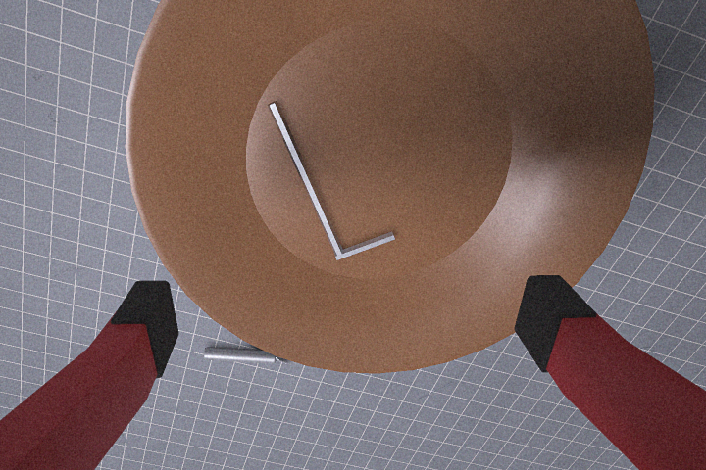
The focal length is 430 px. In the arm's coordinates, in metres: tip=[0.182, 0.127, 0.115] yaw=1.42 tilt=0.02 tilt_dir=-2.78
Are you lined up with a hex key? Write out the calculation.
Hex key: pixel (315, 194)
Going straight down, the gripper lands at: (334, 197)
Error right in the image ≈ -0.009 m
Error up in the image ≈ 0.003 m
Image right, in the arm's axes = (cos(yaw), sin(yaw)) = (cos(1.42), sin(1.42)) = (0.150, 0.989)
Image up, in the arm's axes = (-sin(yaw), cos(yaw)) = (-0.989, 0.150)
Move = error right × image right + error up × image up = -0.009 × (0.150, 0.989) + 0.003 × (-0.989, 0.150) = (-0.004, -0.008) m
Target = tip + move = (0.182, 0.127) + (-0.004, -0.008) = (0.178, 0.119) m
Distance to move = √((-0.004)² + (-0.008)²) = 0.009 m
Lined up (within 0.02 m)? 0.009 < 0.02, so yes
